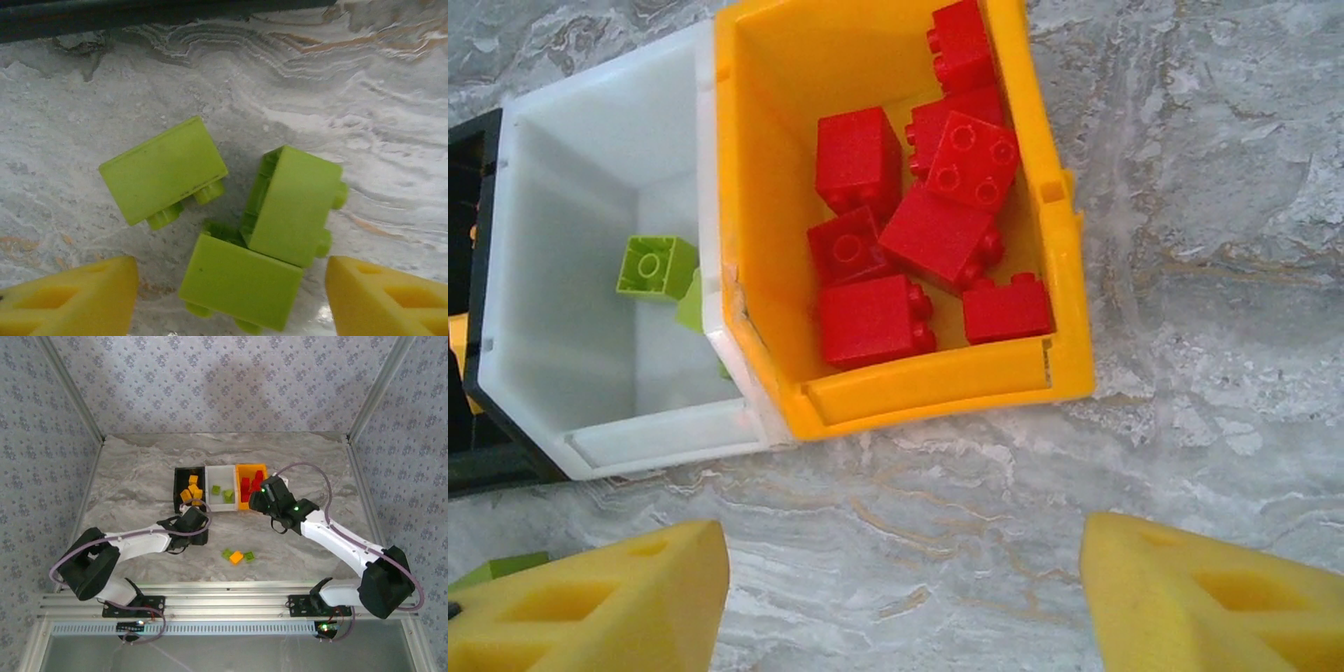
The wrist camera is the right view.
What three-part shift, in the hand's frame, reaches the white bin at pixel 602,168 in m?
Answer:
left 0.164 metres, up 0.028 metres and forward 0.243 metres
